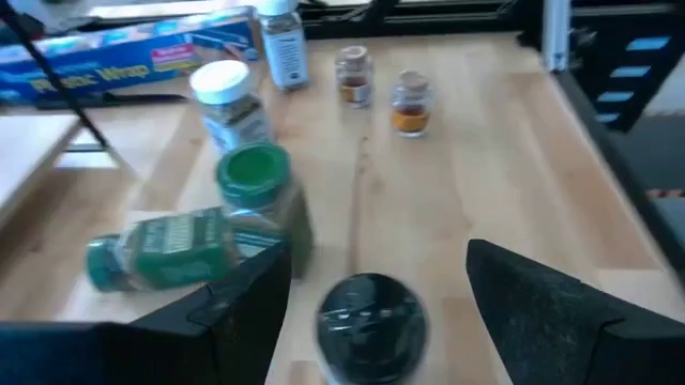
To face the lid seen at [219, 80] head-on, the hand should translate 10.7 centimetres left and 4.8 centimetres up.
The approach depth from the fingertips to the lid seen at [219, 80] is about 18.2 centimetres.
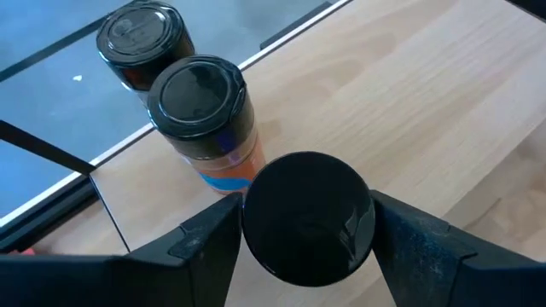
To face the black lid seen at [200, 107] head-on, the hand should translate 4.1 centimetres left and 3.5 centimetres up.
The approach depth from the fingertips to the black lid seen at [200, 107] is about 1.7 centimetres.
